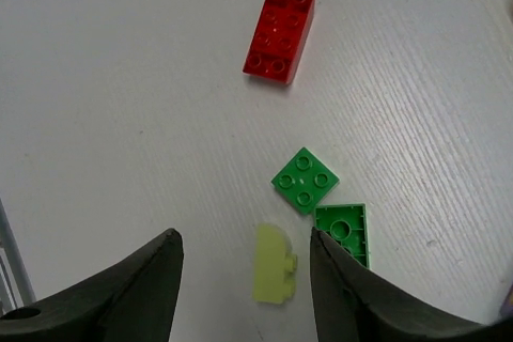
**A graduated filter darkens the photo progressively toward its bottom edge. Which of the lime green lego at (x=276, y=262) or the green plastic brick at (x=304, y=182) gets darkened more?**
the lime green lego

**If a banner gradually covered the image from the bottom up, which of the lime green lego at (x=276, y=262) or the green plastic brick at (x=304, y=182) would be hidden first?**
the lime green lego

